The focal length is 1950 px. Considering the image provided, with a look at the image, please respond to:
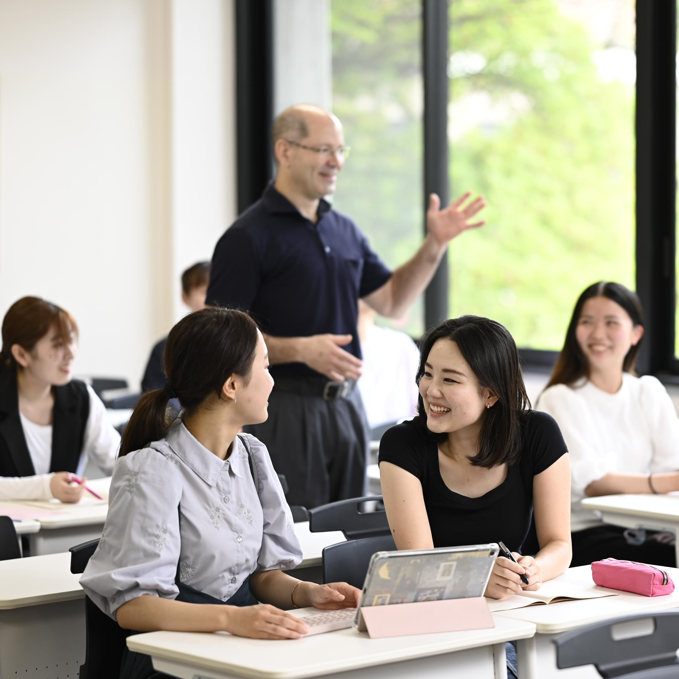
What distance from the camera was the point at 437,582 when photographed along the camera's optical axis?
3.38 metres

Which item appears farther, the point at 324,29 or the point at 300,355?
the point at 324,29

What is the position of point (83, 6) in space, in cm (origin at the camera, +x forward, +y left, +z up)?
(1123, 147, 192)

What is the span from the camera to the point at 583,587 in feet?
13.3

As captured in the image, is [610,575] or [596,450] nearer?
[610,575]

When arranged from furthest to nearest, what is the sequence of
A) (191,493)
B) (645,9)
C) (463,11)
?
1. (463,11)
2. (645,9)
3. (191,493)

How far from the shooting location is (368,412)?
9742 mm

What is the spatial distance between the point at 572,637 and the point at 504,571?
2.73ft

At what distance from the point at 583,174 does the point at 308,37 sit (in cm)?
279

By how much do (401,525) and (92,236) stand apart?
286 inches

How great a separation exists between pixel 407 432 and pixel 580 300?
2.42 metres

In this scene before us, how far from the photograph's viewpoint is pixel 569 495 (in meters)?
4.60

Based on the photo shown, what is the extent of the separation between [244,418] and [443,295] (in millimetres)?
6482

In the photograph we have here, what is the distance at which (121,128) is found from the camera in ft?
38.0

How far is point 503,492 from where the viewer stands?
14.7ft

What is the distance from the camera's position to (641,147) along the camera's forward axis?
8.35 metres

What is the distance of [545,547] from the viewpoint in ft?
14.5

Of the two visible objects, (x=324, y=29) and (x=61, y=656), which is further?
(x=324, y=29)

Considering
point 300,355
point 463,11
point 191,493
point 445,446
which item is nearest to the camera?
point 191,493

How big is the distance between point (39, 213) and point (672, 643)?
8.08 meters

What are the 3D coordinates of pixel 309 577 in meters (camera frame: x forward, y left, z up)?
(4.72, 0.07, -0.58)

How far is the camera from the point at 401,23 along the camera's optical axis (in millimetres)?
10844

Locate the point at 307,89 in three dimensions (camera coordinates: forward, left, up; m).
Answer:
(11.85, 0.20, 1.52)
